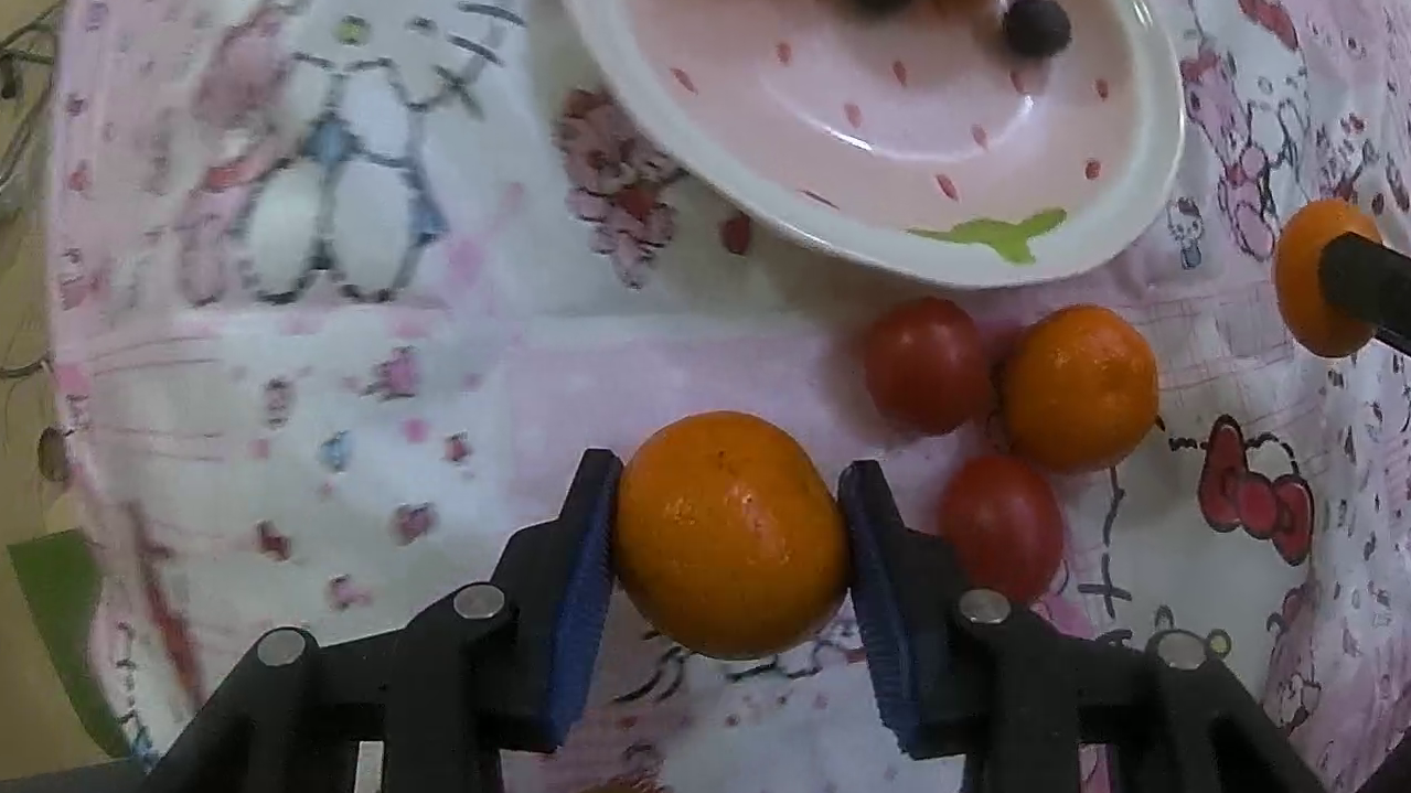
To place the orange mandarin at the pink plate at pixel column 945, row 247, which direction across the image would it travel, left or right?
A. right
B. left
Answer: A
Is the orange mandarin too wide to be grasped by fingers that can open only to 2 centimeters?
A. No
B. Yes
Answer: B
Where is the orange mandarin vertically in the frame compared to the pink plate at pixel column 945, row 247, up or down?
A. up
B. down
Answer: B
Relative to the orange mandarin, is the pink plate at pixel column 945, row 247 closer to or farther from the camera?
A. farther
B. closer
Answer: A
